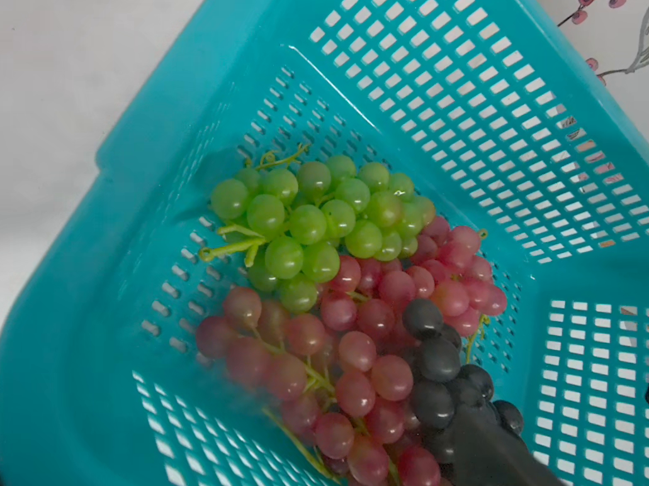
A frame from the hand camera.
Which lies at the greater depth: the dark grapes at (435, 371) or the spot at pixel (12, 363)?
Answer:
The dark grapes at (435, 371).
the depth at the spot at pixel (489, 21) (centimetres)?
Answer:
Roughly 21.9 cm from the viewpoint.
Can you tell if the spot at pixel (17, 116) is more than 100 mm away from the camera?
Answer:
yes
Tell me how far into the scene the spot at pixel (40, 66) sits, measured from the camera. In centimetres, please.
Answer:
The spot at pixel (40, 66) sits about 16.8 cm away.
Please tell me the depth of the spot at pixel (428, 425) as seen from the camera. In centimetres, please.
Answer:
Looks like 21.2 cm.
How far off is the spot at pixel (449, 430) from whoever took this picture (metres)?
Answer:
I'd estimate 0.213 m.
